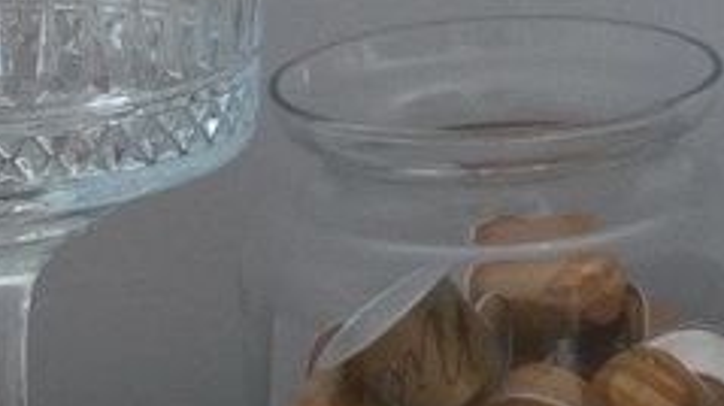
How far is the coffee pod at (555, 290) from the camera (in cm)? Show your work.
Edge pixels: (469, 291), (638, 292)
True span ≈ 4.0 cm
Span in the image = √((638 − 469)² + (292 − 291)²) = 169 px
Focal length ≈ 2780 px
Depth = focal length × true span / span in the image = 2780 × 4.0 / 169 = 65.8 cm
